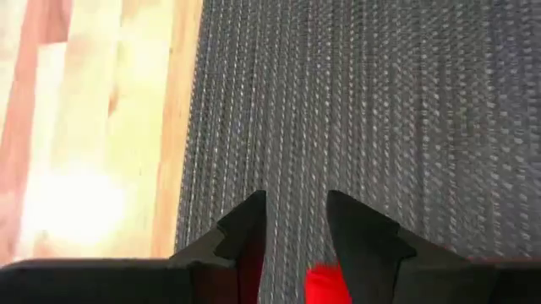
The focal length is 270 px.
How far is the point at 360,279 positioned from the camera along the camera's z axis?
0.08 meters

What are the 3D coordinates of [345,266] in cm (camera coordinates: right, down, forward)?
(2.3, 3.6, 8.7)

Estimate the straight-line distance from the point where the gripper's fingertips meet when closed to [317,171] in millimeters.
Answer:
66

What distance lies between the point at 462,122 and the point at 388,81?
0.05 metres

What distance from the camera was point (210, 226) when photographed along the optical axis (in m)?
0.18

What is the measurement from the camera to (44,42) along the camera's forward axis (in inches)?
8.87

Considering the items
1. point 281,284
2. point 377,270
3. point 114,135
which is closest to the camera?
point 377,270

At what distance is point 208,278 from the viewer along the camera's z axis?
0.04 m

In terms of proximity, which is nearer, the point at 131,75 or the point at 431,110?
the point at 431,110

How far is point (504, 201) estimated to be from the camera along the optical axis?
15.3 cm

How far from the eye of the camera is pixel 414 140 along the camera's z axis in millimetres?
166

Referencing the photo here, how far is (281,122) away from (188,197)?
80 mm

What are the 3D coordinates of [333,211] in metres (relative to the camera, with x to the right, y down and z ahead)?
(0.022, 0.020, 0.097)

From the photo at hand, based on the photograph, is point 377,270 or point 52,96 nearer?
point 377,270

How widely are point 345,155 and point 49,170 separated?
0.712 ft

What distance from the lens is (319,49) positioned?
18.5 centimetres

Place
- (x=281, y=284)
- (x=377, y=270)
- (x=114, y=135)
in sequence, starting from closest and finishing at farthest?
(x=377, y=270)
(x=281, y=284)
(x=114, y=135)

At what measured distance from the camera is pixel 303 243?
0.548ft

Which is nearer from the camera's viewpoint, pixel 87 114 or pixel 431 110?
pixel 431 110

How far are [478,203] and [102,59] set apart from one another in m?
0.28

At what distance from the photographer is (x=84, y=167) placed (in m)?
0.20

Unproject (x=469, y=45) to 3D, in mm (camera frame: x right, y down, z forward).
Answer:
(123, -69, 169)

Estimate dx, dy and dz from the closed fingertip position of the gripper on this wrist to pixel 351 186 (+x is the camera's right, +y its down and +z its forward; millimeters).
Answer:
(38, 0, 58)

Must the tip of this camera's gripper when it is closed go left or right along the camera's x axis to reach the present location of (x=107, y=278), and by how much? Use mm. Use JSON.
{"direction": "left", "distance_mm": 31}

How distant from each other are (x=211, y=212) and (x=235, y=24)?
13.5 centimetres

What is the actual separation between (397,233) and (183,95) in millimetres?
171

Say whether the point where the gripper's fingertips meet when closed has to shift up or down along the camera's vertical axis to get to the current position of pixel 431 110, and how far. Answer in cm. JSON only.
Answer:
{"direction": "up", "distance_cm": 4.6}
